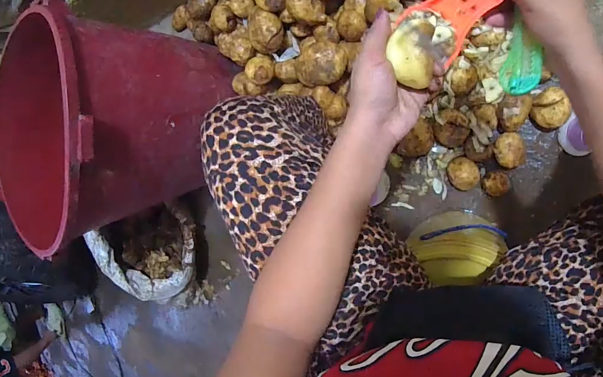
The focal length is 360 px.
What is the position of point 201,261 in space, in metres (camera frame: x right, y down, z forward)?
(-0.298, 0.209, 1.027)

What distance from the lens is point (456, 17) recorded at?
9.78 inches

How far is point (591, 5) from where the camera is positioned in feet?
1.547

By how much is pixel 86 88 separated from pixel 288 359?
447mm

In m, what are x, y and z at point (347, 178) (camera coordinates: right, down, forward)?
(0.040, -0.008, 0.313)

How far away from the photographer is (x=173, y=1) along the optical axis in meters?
0.873

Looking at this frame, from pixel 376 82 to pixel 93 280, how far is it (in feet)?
4.827

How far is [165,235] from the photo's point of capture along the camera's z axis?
934 mm

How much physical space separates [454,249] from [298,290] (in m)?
0.252

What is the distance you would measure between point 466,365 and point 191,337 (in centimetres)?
114.1

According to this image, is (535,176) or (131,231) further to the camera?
(131,231)

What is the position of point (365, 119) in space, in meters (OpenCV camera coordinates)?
(0.054, -0.059, 0.304)

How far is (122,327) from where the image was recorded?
130.1 cm

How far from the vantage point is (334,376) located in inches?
9.62

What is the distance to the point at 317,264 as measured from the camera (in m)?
0.317

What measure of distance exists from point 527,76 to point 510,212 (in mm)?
528

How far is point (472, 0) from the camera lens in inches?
9.40

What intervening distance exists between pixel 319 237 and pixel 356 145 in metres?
0.087

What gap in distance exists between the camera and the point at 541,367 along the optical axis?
0.629 feet
